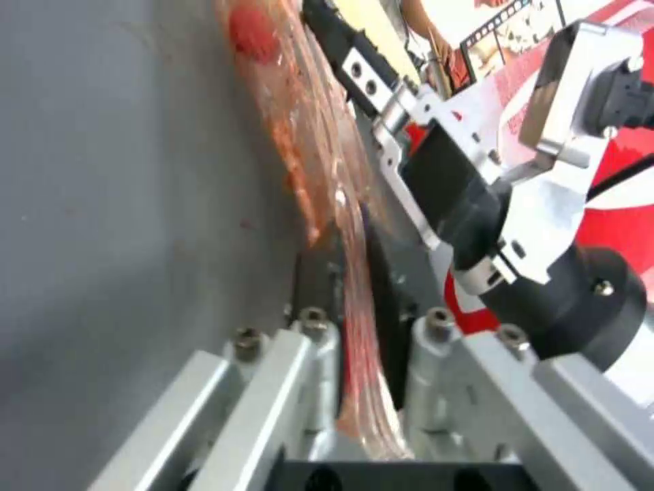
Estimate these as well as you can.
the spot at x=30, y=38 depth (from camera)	10.8 centimetres
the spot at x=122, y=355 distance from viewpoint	10.4 centimetres
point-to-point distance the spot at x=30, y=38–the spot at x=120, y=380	8.9 centimetres
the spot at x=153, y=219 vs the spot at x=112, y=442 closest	the spot at x=112, y=442
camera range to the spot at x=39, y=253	9.4 centimetres
